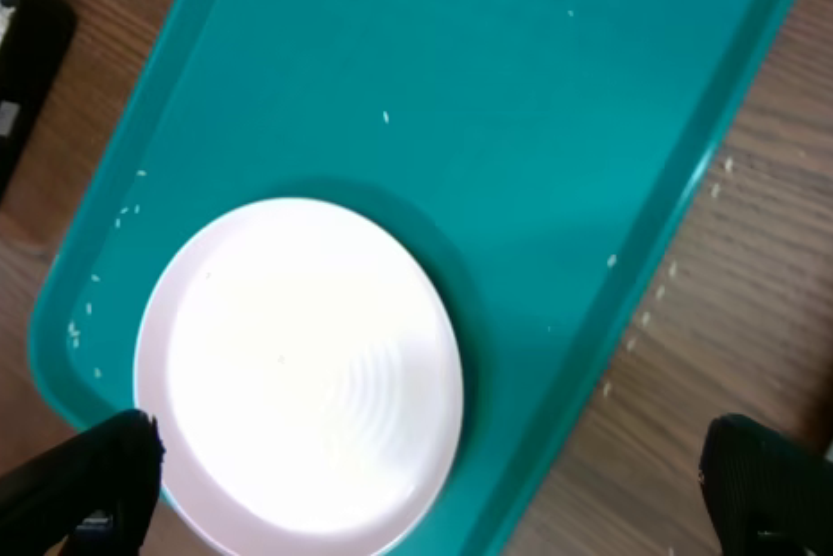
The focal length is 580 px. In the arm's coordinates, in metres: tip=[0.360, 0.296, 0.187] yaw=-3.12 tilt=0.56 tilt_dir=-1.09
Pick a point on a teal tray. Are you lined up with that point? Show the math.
Teal tray: pixel (464, 72)
Where the gripper would land: (539, 332)
Gap right in the picture ≈ -0.037 m
Gap up in the picture ≈ 0.131 m
Picture right, in the arm's axes = (cos(yaw), sin(yaw)) = (cos(-3.12), sin(-3.12)) = (-1.000, -0.022)
Picture up, in the arm's axes = (-sin(yaw), cos(yaw)) = (0.022, -1.000)
Move = gap right · picture right + gap up · picture up = -0.037 · (-1.000, -0.022) + 0.131 · (0.022, -1.000) = (0.040, -0.130) m
Target = tip + move = (0.360, 0.296) + (0.040, -0.130) = (0.400, 0.166) m
Length of the move = √(0.040² + (-0.130)²) = 0.136 m
Lined up (within 0.02 m)? 0.136 ≥ 0.02, so no
